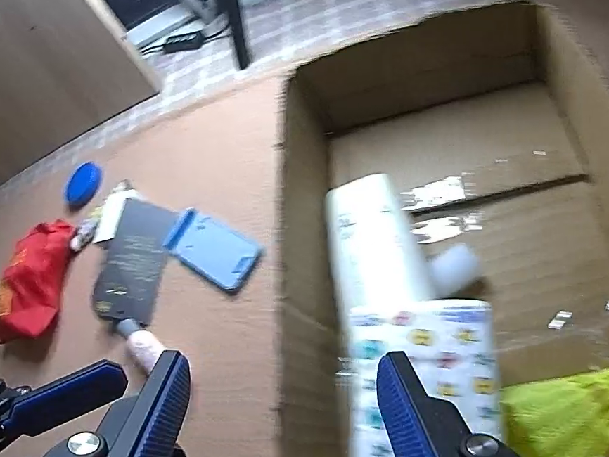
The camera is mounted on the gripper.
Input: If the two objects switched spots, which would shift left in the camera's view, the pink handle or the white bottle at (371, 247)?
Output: The white bottle.
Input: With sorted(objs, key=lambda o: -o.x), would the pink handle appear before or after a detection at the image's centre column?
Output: After.
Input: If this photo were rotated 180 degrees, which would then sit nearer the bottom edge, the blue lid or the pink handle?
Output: The blue lid.
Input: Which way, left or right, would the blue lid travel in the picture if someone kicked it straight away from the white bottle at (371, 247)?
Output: Left.
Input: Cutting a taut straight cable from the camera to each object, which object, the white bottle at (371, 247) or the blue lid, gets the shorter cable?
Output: The white bottle.
